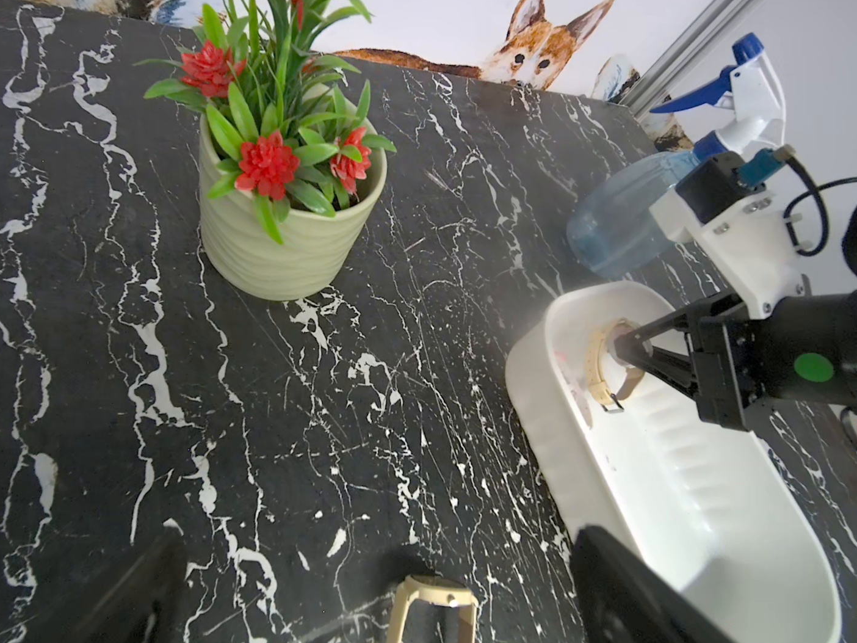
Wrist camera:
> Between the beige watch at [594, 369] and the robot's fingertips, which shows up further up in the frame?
the beige watch at [594, 369]
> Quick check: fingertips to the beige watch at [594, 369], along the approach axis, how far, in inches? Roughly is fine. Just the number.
9
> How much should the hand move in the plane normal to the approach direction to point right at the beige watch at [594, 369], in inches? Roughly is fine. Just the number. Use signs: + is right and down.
(7, 4)
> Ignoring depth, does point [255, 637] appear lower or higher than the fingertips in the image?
lower
